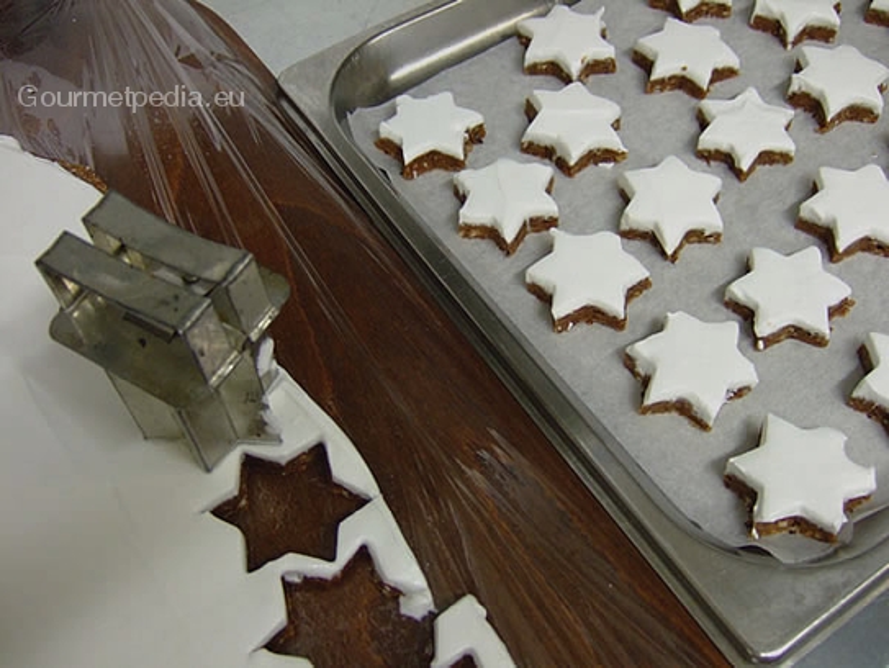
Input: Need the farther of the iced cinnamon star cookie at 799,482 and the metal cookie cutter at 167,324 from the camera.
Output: The iced cinnamon star cookie
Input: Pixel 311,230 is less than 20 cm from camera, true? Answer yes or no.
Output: No
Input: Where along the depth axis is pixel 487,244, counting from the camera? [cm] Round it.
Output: 52 cm
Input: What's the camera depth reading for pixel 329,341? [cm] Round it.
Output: 47 cm
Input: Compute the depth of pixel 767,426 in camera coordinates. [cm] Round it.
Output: 46 cm
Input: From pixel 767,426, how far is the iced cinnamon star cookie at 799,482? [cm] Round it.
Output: 2 cm
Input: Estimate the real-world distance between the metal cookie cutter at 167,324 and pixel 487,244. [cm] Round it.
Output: 19 cm
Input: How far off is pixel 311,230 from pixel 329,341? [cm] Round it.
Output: 5 cm
